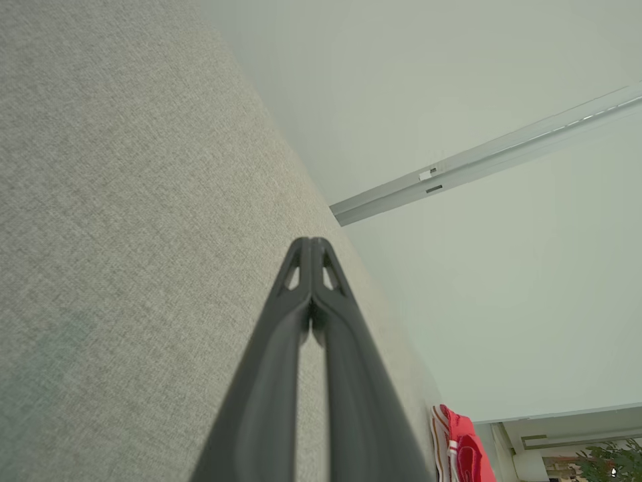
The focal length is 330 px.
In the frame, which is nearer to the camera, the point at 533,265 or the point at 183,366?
the point at 183,366

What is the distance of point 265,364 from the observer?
61 mm

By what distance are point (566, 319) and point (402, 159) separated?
26.29 inches

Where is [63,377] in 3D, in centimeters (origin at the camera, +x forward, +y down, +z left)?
(11.9, 5.4, 10.1)

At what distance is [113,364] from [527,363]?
1.21 meters

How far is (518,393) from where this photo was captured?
3.719 ft

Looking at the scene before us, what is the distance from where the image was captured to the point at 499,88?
60.3cm

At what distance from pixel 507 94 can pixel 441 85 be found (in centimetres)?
12.2

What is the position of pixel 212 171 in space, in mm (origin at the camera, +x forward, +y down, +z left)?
(233, -52, 80)

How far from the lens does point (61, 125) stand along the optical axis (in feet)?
0.47

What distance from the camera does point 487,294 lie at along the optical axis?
2.975 ft

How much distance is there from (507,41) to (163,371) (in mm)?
695

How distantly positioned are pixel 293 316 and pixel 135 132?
17.2 cm

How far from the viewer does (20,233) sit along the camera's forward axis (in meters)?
0.12

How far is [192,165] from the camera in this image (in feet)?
0.71

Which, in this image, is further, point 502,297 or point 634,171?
point 502,297

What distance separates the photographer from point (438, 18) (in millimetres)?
545

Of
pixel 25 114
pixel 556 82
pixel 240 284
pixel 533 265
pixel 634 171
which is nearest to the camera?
pixel 25 114

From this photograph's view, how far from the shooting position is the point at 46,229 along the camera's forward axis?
127 mm

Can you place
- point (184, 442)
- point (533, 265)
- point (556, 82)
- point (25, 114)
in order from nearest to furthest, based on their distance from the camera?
1. point (25, 114)
2. point (184, 442)
3. point (556, 82)
4. point (533, 265)

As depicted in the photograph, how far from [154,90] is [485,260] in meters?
0.84

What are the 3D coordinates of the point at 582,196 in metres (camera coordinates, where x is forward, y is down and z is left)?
(0.713, -0.095, -0.555)

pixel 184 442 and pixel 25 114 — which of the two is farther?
pixel 184 442
